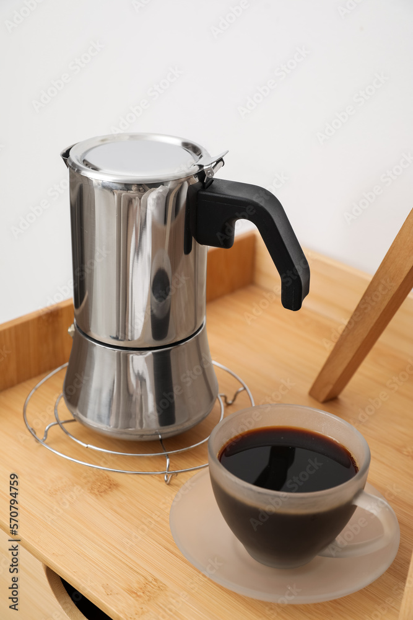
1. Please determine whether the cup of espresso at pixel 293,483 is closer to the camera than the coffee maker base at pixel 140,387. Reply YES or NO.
YES.
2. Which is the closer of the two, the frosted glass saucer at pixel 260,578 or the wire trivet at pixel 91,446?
The frosted glass saucer.
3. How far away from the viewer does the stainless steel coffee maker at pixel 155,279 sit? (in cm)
56.0 centimeters.
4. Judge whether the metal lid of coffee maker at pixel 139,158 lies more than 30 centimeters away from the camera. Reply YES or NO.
YES.
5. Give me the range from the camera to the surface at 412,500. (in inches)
22.9 inches.
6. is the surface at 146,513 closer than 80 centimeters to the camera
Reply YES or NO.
YES.
